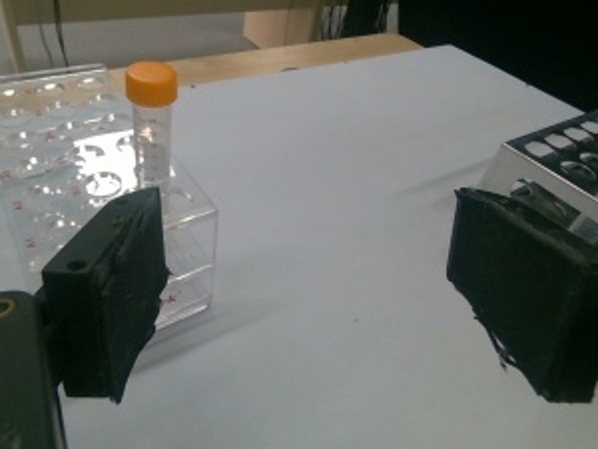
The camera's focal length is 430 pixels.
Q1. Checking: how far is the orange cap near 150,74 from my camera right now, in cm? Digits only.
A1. 17.5

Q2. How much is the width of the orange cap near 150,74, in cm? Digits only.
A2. 2.0

